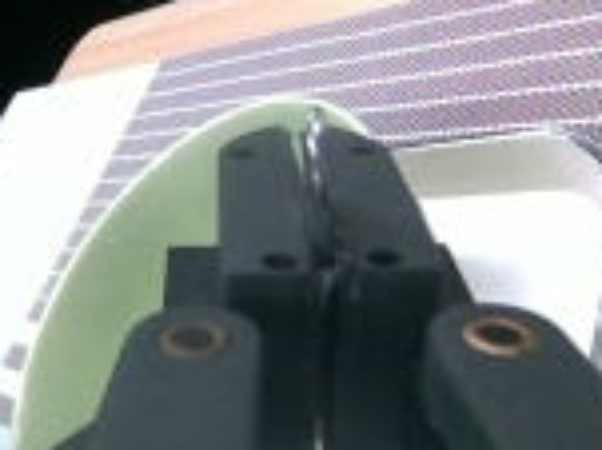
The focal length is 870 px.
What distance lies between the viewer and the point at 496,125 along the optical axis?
0.266 meters

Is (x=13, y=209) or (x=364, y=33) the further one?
(x=13, y=209)

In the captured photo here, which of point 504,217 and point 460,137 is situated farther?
point 460,137

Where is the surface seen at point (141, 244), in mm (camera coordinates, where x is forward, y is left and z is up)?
(250, 47, -6)

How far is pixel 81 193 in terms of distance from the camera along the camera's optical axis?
0.422 m

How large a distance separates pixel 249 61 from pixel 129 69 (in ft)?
0.363

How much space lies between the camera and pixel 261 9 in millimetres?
432

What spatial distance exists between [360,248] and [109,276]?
175mm

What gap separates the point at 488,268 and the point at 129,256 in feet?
0.326

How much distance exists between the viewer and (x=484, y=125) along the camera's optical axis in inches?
10.59

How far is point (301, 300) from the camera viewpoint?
0.083 meters

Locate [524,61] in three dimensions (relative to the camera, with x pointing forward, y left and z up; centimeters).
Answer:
(27.1, -6.8, 5.1)

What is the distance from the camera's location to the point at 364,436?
0.087 meters

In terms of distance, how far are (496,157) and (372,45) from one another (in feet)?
0.351

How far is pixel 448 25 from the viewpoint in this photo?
305 mm

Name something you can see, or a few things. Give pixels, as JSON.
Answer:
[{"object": "green bowl", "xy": [149, 268]}]

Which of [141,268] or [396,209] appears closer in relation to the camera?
[396,209]

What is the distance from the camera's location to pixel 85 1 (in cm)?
141.9
